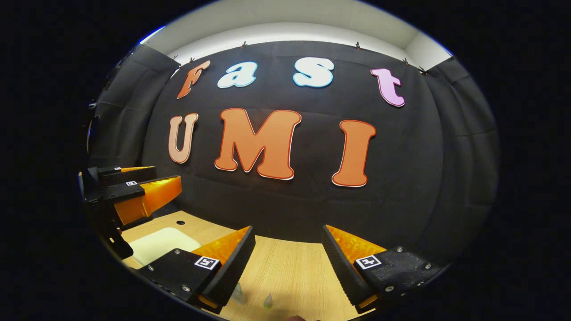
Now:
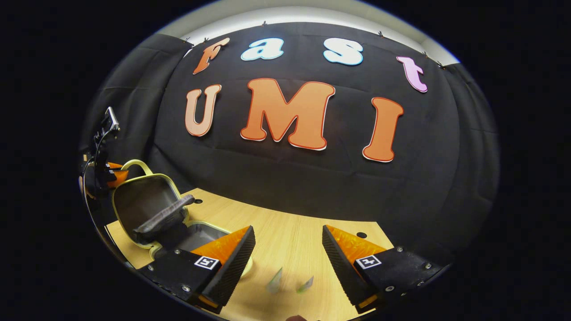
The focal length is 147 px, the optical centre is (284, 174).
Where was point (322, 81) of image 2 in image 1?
[289, 108]
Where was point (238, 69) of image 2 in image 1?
[214, 97]
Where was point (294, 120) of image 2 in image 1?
[262, 151]
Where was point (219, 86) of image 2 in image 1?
[196, 115]
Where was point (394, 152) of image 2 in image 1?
[366, 175]
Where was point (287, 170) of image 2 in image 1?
[258, 198]
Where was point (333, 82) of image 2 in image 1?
[300, 108]
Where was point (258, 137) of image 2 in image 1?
[230, 168]
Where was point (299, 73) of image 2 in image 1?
[268, 100]
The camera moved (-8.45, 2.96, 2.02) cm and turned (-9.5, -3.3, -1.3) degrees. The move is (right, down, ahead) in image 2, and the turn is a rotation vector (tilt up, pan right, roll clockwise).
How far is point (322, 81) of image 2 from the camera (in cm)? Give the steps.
Match in image 1: (289, 108)
Lens distortion: too large to triangulate
Depth ≈ 42.7 cm
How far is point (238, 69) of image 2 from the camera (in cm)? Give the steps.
Match in image 1: (214, 97)
Lens distortion: too large to triangulate
Depth ≈ 47.2 cm
